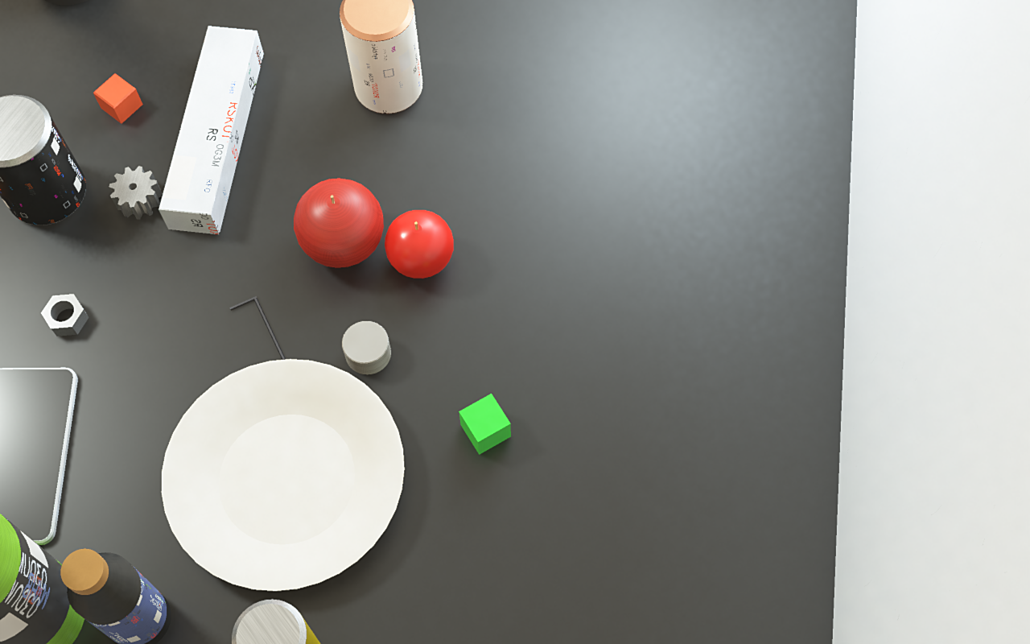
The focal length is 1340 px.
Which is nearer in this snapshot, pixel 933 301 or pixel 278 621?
pixel 933 301

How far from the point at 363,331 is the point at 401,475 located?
0.445 feet

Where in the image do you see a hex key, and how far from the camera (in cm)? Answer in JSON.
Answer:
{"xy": [265, 320], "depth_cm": 119.7}

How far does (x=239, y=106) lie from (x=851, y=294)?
58.6cm

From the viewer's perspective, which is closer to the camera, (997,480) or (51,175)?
(997,480)

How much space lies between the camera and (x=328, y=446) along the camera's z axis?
45.10 inches

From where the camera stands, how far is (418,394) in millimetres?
1169

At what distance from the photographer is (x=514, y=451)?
3.762 feet

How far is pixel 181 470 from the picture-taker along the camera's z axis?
1.123 meters

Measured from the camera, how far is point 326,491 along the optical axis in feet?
3.703

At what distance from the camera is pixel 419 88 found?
1.288 meters

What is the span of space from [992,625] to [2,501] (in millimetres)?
804

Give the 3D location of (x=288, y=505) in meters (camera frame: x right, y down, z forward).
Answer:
(-0.189, 0.153, 1.124)

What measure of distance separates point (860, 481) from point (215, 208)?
2.000ft

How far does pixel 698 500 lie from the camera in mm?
1127

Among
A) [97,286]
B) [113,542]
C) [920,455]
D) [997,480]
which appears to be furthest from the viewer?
[97,286]

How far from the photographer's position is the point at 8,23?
1.340 m

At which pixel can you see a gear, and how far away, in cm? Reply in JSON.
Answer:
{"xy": [135, 192], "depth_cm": 123.1}

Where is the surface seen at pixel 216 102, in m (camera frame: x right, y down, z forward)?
(-0.278, -0.204, 1.253)
